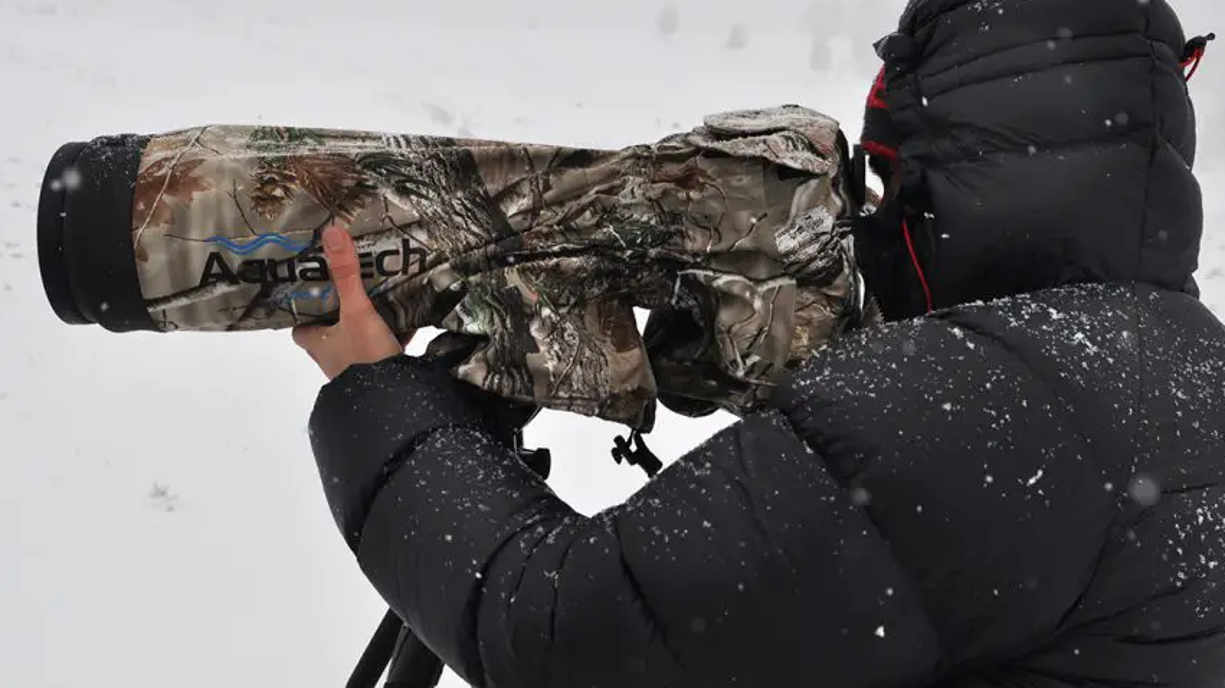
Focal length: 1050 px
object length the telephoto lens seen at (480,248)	0.742 metres
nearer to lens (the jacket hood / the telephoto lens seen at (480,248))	the jacket hood
